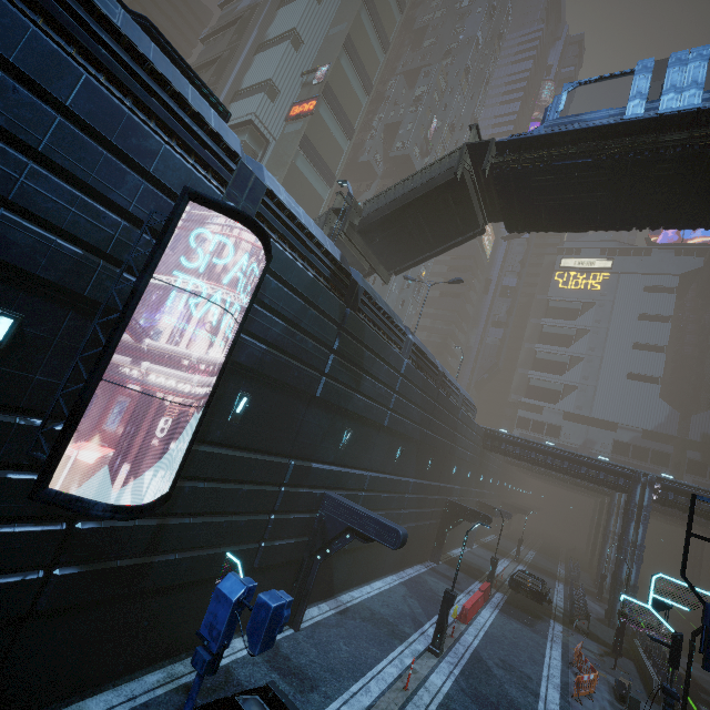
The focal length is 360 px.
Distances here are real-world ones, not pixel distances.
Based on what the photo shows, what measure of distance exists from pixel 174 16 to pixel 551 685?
113 m

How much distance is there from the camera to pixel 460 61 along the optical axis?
50375 mm

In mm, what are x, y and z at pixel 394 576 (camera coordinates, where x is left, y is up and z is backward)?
(-2458, -13813, -22156)

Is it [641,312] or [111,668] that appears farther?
[641,312]

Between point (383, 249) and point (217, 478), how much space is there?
15015 mm

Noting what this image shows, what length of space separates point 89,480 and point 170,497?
5.64 feet

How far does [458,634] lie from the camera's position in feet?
57.4

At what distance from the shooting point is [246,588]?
4.68 meters

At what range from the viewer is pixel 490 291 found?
75500 mm

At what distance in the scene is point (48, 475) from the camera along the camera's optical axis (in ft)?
20.8

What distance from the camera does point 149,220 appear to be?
7.36 meters

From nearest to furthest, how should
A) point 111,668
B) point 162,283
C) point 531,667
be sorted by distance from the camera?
point 162,283 < point 111,668 < point 531,667

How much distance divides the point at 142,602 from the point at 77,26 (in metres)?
12.4

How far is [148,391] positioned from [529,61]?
353 ft

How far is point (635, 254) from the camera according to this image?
7344 cm

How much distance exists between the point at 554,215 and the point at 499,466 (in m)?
38.0

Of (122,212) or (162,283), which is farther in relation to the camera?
(162,283)

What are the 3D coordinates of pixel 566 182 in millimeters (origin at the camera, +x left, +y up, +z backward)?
(-8888, 7255, -14930)

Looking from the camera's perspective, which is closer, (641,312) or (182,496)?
(182,496)

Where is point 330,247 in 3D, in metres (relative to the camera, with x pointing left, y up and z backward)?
(0.93, 3.97, -13.16)

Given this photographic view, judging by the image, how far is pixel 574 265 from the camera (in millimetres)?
76375

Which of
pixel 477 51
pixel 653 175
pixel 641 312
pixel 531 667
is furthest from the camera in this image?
pixel 641 312

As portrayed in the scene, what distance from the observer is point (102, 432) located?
292 inches
